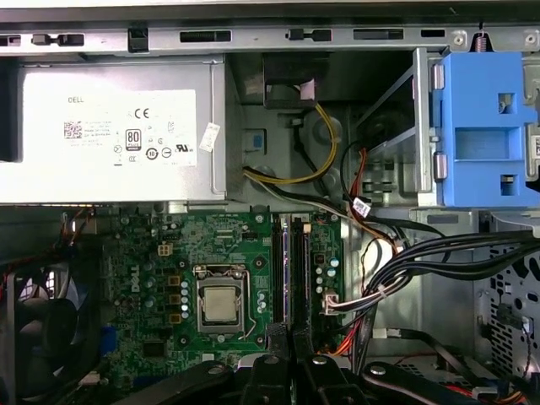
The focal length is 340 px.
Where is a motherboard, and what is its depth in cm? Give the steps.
Position in the image: (194, 283)
Endpoints: (109, 303), (321, 303)
Size in pixels = 321 - 109 = 212 px
True size ~ 20.6 cm
Depth = focal length * true size / size in pixels = 340 * 20.6 / 212 = 33.0 cm
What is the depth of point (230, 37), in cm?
17.6
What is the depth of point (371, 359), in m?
0.33
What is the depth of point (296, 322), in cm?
31.7
